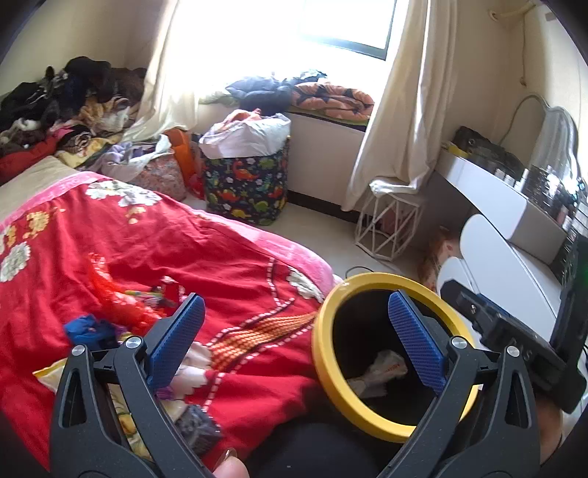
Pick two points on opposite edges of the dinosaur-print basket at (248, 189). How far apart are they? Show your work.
Physical size: about 48.6 cm
Opposite edges: (204, 184), (286, 180)
Size in the image = sqrt((286 - 204)^2 + (184 - 180)^2) = 82 px
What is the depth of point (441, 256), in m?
0.98
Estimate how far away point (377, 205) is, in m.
1.25
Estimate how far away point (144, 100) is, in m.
1.18
